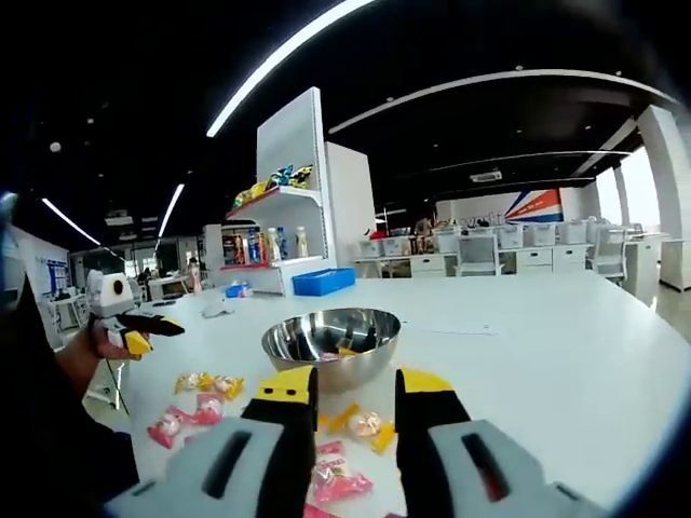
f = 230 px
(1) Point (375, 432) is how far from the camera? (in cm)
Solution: 18.7
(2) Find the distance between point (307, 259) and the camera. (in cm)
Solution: 117.5
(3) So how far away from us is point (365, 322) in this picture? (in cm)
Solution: 37.4
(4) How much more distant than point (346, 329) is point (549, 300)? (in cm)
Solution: 7.7
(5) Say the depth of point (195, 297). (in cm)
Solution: 124.4
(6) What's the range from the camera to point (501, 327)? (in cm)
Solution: 39.5
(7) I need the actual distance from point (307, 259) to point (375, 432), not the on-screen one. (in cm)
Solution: 104.0
